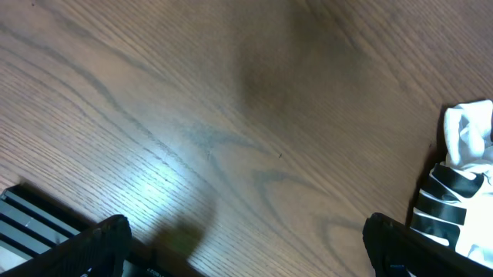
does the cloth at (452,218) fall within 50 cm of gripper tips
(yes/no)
Yes.
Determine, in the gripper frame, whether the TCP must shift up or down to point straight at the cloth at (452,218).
Down.
